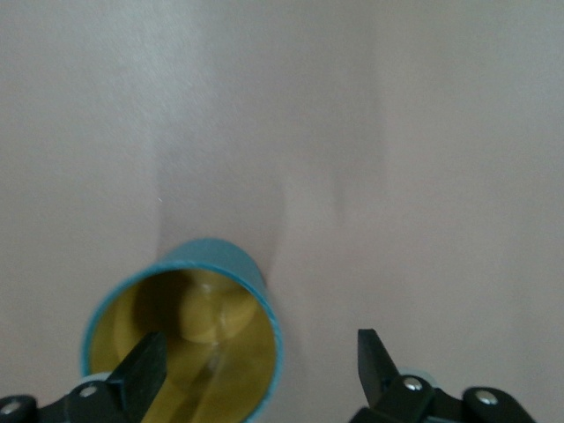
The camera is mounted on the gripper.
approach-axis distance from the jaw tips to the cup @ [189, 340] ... 6.1 centimetres
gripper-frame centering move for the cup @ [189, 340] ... Left 5.2 centimetres and down 3.3 centimetres
